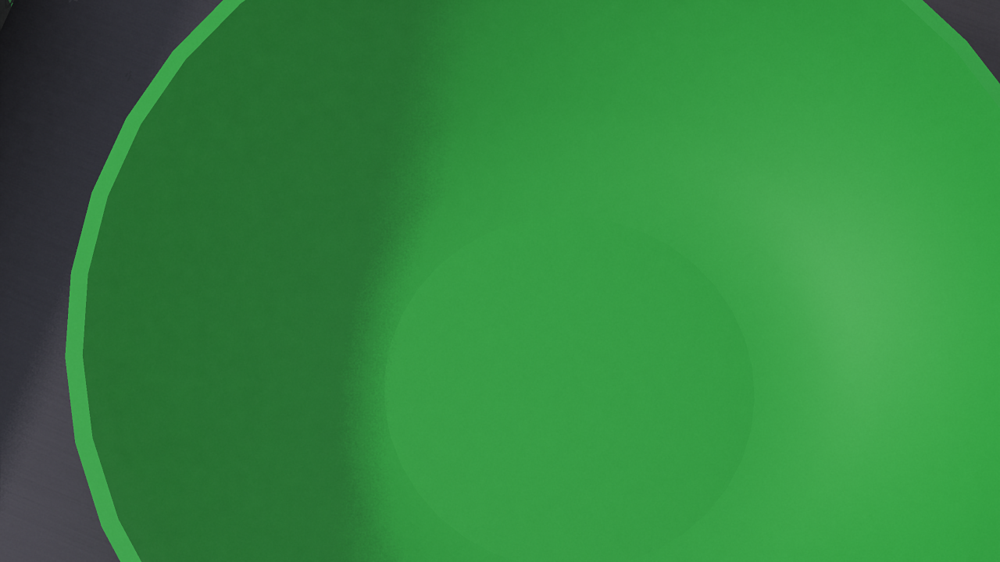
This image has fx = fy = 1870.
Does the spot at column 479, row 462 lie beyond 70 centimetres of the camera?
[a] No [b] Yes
[a] No
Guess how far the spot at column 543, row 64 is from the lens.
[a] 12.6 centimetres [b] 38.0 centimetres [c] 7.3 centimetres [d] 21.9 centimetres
[b] 38.0 centimetres
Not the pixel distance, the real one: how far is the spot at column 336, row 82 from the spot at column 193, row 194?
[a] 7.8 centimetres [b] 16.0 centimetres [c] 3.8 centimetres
[c] 3.8 centimetres
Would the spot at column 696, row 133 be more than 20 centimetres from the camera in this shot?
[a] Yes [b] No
[a] Yes
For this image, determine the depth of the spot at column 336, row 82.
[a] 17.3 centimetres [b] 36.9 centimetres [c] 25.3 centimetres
[b] 36.9 centimetres
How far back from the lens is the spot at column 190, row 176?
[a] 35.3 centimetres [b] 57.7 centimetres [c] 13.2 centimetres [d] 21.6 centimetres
[a] 35.3 centimetres
